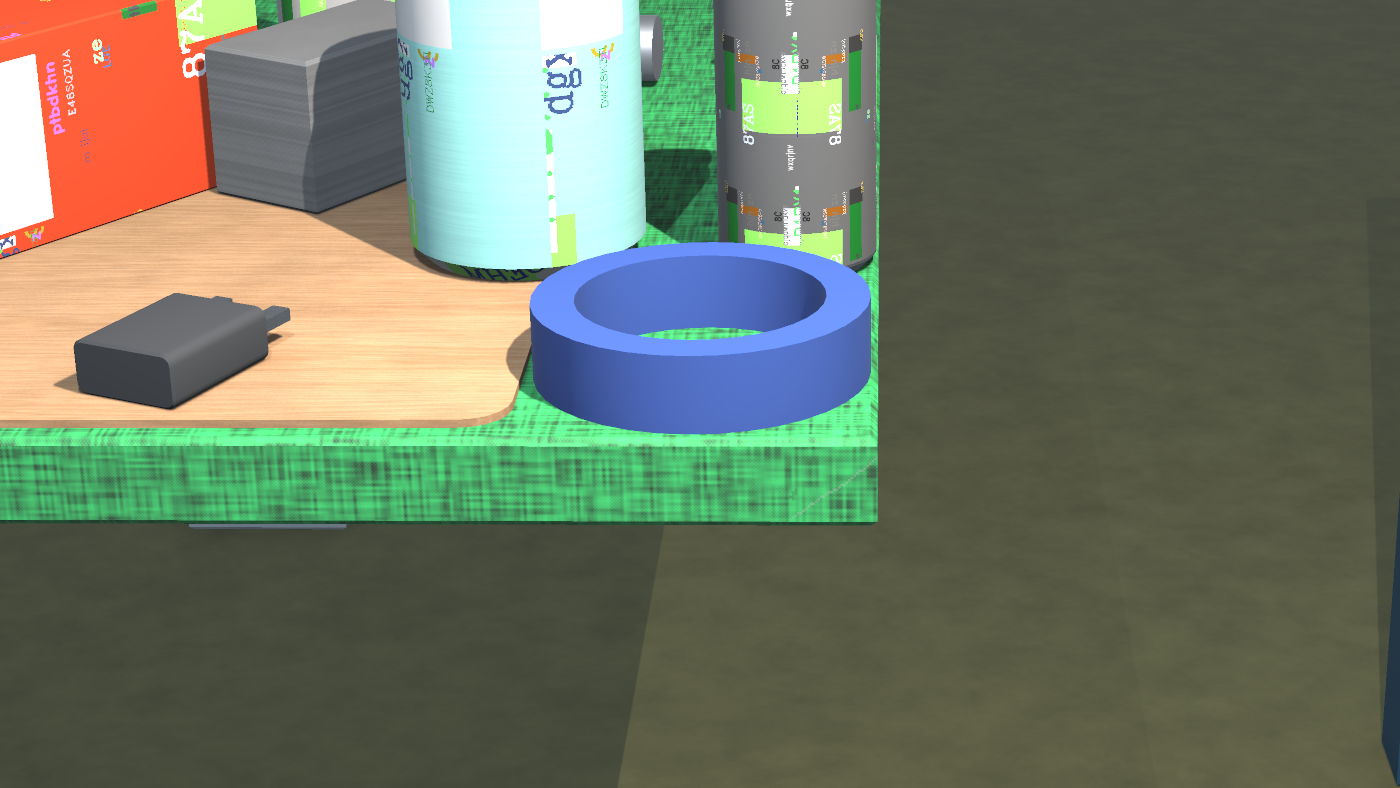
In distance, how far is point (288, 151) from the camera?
39.07 inches

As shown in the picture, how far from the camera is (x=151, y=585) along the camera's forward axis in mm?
2890

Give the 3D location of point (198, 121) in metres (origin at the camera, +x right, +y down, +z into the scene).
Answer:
(-0.182, -0.099, 1.015)

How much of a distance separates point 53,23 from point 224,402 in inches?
7.96

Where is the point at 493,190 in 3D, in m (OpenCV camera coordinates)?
(-0.067, -0.066, 0.906)

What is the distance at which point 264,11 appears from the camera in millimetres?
1297

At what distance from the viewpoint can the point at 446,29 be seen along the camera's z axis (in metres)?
0.892

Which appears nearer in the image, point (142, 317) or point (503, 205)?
point (142, 317)

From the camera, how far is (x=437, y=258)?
926mm

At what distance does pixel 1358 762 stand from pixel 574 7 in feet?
5.806

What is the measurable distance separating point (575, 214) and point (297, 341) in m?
0.103

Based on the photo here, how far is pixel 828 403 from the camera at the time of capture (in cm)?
81.4

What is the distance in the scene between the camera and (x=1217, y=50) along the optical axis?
4802 millimetres

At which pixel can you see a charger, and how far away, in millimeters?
(174, 349), 820 millimeters

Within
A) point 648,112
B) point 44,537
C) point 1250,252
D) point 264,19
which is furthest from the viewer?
point 1250,252

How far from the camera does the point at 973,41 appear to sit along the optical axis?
490.1cm

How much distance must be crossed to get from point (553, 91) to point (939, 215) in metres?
3.115

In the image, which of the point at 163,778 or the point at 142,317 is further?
the point at 163,778
